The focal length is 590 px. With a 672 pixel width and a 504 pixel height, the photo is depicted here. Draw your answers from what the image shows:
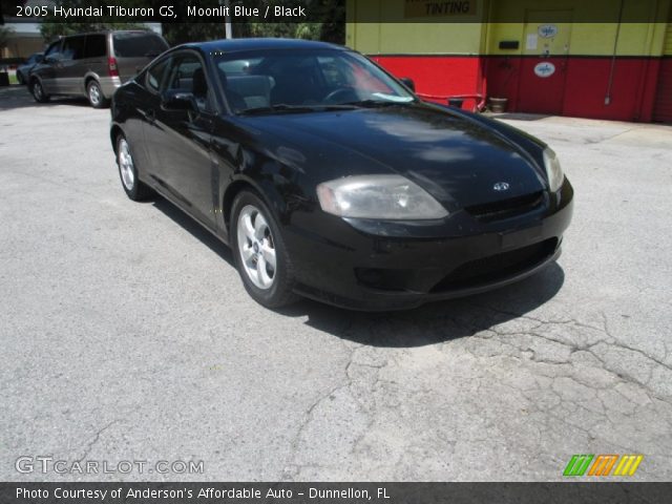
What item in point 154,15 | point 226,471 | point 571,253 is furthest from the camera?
point 154,15

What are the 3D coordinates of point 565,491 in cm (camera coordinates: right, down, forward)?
(84, 88, 215)

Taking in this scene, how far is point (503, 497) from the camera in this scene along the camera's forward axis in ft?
6.99

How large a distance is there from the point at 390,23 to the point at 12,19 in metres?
52.4

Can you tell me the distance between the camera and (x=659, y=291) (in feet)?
12.3

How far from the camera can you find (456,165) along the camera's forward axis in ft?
10.4

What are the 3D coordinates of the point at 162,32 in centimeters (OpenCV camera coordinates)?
(-984, -1245, 3312)

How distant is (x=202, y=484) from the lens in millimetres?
2223

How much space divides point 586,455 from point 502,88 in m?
11.9

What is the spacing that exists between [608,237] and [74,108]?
13.9m

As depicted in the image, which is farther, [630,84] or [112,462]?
[630,84]

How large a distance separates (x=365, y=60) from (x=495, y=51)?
29.9 ft

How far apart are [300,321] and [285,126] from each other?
1.16 metres

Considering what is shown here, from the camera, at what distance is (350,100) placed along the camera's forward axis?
4.21 m

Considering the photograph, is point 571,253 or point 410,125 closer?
point 410,125

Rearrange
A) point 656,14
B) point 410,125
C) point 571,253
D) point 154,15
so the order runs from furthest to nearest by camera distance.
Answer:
point 154,15
point 656,14
point 571,253
point 410,125

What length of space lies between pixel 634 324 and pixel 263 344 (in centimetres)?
209

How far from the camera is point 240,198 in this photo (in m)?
3.50

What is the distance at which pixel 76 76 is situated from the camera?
48.4 feet

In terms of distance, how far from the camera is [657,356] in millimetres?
2988

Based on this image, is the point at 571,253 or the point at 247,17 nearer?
the point at 571,253

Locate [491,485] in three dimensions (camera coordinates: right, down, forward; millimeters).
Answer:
(581, 871, 2182)

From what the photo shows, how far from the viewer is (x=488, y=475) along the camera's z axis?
2.23m
